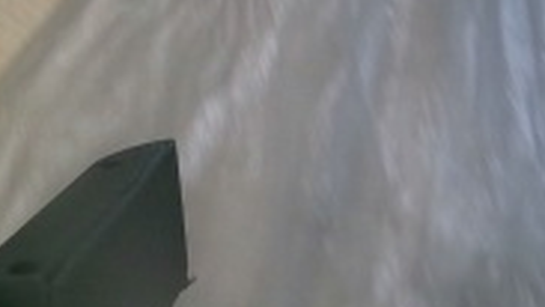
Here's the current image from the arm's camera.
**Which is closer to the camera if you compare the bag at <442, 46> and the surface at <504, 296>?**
The surface at <504, 296>

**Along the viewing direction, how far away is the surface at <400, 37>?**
6 inches

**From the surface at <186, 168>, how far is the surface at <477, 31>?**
3 inches

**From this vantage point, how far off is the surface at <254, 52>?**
7 inches

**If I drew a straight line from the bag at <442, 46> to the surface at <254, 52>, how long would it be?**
2 inches

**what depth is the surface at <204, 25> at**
7 inches

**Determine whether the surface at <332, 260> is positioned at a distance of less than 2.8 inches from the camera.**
Nope

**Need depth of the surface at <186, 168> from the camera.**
6 inches

